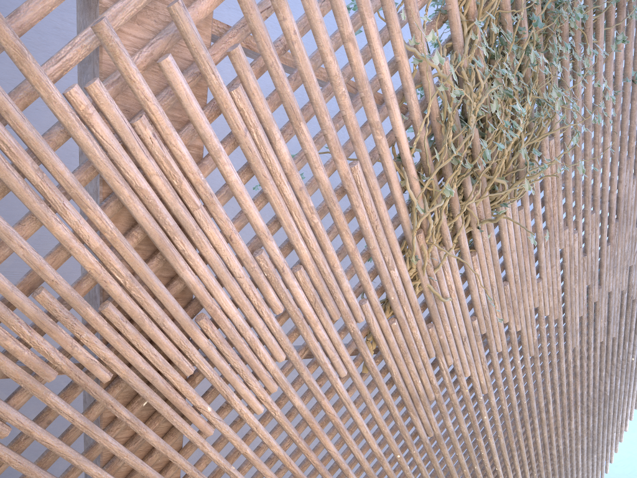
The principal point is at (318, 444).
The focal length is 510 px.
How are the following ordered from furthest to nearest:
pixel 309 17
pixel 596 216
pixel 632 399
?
1. pixel 632 399
2. pixel 596 216
3. pixel 309 17

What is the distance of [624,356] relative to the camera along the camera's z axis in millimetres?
3815

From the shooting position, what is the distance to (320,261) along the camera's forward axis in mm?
1509

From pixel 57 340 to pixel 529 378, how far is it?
246 cm

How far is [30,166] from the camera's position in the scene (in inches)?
37.5

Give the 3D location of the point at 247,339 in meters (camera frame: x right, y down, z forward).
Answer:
(-0.20, -0.30, 1.46)

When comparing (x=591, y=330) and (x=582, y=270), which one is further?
(x=591, y=330)

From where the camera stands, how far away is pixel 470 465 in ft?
9.81

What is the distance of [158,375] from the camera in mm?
1316

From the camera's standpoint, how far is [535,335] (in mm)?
2660

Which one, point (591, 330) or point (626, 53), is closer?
point (626, 53)

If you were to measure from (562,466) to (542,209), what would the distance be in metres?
2.16

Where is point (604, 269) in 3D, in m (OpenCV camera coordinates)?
(1.62, -0.99, 2.90)

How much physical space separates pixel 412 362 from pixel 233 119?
1.12m

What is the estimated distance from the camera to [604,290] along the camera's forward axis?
3.01m

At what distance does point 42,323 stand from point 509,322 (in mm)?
2046

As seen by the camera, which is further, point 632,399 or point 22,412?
point 632,399

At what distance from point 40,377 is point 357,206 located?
996 mm

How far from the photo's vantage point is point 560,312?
2.75 m

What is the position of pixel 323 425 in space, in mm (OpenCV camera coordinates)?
(18, -73, 1923)

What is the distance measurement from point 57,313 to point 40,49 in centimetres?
172

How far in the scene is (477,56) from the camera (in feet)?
5.20

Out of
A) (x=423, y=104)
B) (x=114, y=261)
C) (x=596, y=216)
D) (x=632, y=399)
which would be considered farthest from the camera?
(x=632, y=399)
